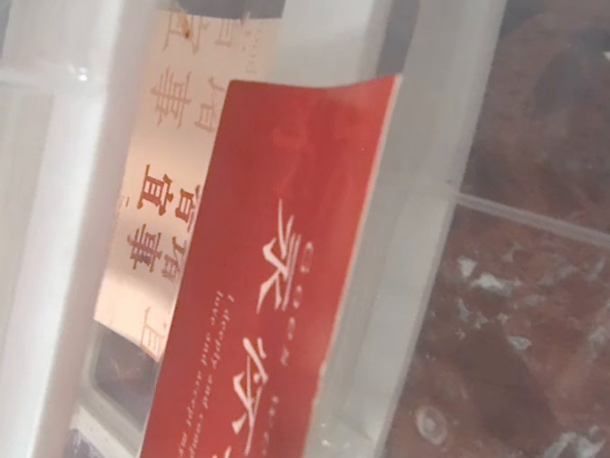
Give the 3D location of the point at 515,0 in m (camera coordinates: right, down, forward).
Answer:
(0.063, -0.066, 0.197)

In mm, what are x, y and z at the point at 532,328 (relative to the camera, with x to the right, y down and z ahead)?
(64, 27, 190)

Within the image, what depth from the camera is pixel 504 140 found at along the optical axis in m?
0.197

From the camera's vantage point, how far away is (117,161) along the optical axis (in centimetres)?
9.5

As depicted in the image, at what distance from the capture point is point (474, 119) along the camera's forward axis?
20.2cm

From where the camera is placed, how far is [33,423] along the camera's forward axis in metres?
0.096

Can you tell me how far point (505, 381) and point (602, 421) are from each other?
2.6 cm

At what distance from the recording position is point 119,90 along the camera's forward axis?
0.302 ft

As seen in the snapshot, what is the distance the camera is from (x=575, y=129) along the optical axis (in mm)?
186

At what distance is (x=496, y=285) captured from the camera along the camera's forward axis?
0.644 ft

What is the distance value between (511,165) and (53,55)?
14.5 centimetres

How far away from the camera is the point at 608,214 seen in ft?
0.592

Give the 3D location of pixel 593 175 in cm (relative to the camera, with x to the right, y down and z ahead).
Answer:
(7.8, -1.4, 18.3)

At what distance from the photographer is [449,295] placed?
0.204 meters

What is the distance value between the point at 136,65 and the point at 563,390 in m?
0.149
